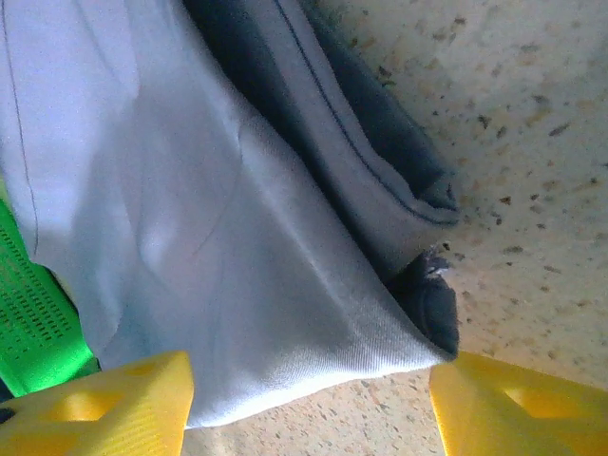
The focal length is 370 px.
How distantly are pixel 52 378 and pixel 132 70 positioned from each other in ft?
1.552

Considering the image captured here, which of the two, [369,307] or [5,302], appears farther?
[5,302]

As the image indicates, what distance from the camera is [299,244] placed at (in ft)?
0.257

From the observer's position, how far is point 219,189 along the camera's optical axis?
0.114m

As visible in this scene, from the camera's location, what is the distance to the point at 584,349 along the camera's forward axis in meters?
0.073

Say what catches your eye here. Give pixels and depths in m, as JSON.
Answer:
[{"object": "skirt", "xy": [238, 238], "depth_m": 0.108}]

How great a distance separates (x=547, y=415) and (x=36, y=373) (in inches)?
20.84

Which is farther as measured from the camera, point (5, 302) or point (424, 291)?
point (5, 302)

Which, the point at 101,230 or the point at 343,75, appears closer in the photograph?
the point at 343,75

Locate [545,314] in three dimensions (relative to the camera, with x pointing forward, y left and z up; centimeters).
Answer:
(7.5, -4.9, -1.7)

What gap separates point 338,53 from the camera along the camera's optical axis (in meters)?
0.077

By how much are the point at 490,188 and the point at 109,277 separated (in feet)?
0.858

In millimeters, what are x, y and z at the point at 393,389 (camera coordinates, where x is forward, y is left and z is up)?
(119, -28, -51)

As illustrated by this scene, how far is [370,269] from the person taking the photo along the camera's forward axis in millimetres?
73

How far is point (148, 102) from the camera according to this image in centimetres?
12.3

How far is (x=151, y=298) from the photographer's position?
0.215 m

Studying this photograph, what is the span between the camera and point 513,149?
66 mm
